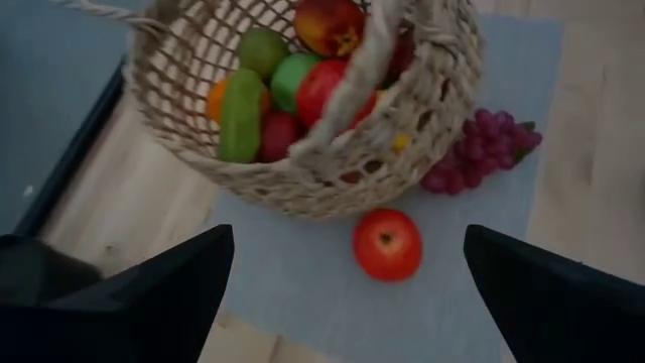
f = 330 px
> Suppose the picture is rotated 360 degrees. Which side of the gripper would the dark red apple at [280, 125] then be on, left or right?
left
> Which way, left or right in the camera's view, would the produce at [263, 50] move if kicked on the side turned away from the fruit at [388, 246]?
right
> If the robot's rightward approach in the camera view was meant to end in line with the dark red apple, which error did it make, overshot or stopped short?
overshot
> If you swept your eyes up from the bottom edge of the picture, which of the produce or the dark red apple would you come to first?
the dark red apple
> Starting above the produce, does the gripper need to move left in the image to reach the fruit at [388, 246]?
no
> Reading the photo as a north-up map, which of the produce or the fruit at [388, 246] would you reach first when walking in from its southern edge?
the fruit
